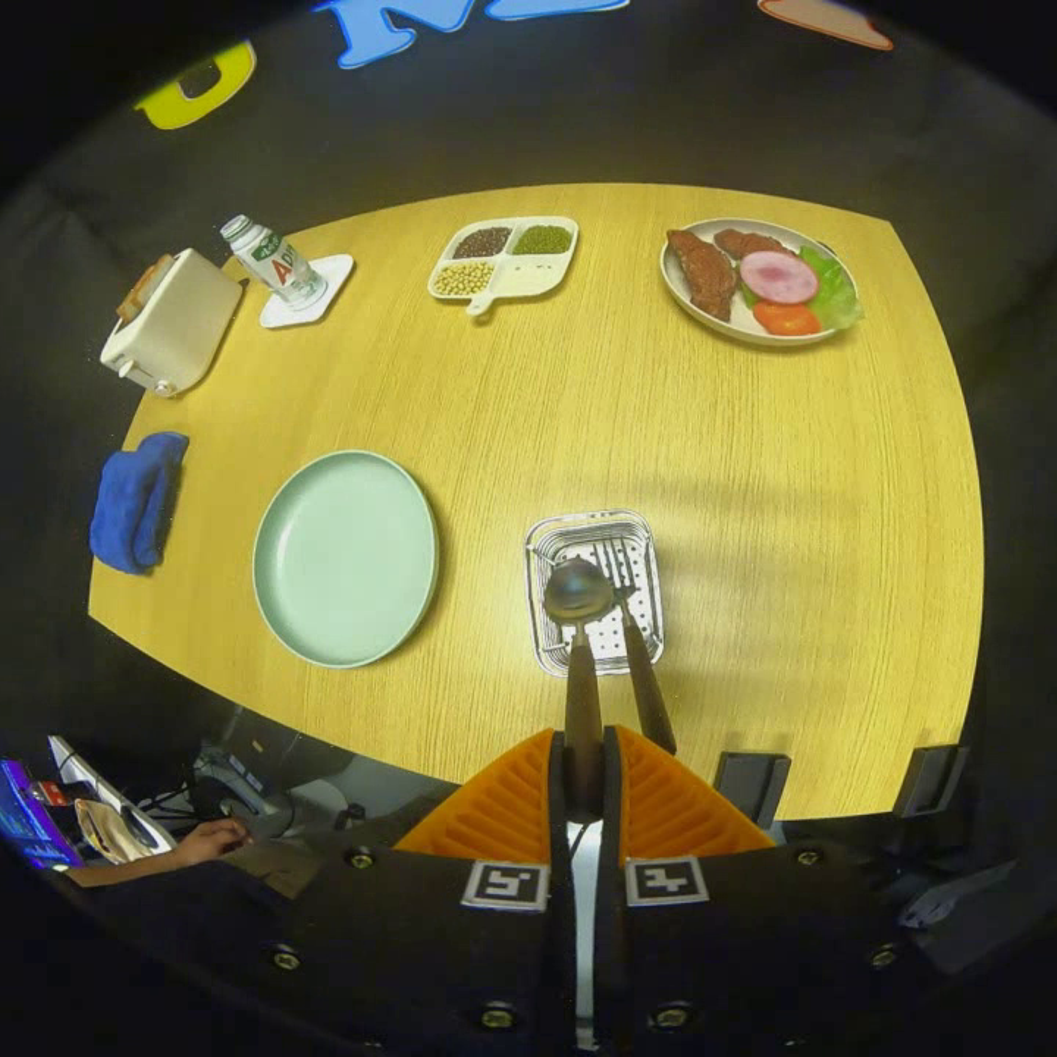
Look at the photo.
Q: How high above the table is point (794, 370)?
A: around 0.0 cm
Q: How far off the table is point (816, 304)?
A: around 3.1 cm
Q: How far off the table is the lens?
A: around 36.1 cm
